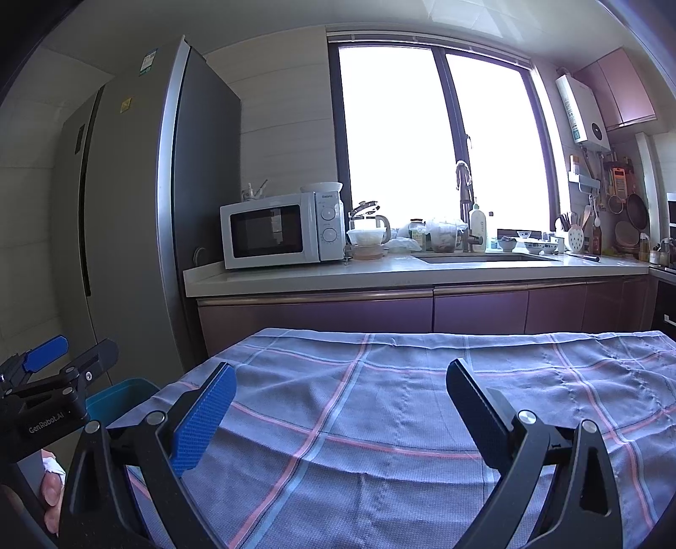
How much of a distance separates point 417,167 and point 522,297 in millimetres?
920

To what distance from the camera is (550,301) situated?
66.8 cm

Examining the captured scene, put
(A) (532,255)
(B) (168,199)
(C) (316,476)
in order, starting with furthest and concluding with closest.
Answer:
1. (A) (532,255)
2. (B) (168,199)
3. (C) (316,476)

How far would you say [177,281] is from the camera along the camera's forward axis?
27.79 inches

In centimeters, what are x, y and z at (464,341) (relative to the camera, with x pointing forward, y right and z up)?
(39.2, 20.8, -8.1)

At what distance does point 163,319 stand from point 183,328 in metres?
0.082

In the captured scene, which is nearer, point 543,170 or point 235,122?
point 235,122

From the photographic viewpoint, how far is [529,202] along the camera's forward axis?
49.34 inches

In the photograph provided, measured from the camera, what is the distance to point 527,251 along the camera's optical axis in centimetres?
106.1

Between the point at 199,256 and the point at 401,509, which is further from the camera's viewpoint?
the point at 199,256

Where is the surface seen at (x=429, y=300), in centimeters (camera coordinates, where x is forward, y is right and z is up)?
(69.4, 24.7, -2.2)

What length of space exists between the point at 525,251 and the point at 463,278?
0.739m

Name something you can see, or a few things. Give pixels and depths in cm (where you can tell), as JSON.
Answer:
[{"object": "jars", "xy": [422, 237], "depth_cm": 120.3}, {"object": "bin", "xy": [123, 395]}]

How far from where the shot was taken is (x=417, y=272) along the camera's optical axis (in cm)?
68.6

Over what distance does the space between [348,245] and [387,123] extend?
2.657 ft

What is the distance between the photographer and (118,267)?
0.634 meters

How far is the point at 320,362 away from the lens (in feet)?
1.262

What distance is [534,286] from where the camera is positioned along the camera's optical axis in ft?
2.178
